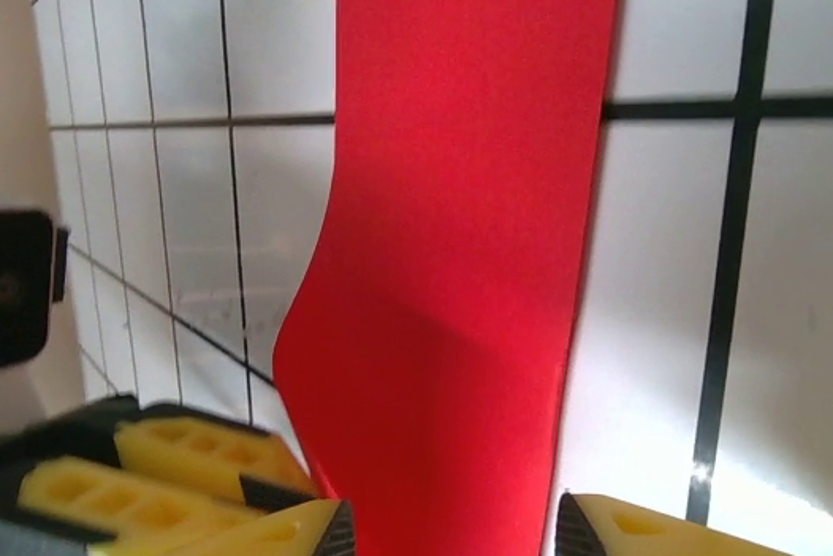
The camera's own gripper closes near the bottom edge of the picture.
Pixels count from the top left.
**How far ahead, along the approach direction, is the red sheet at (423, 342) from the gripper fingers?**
about 7.5 cm

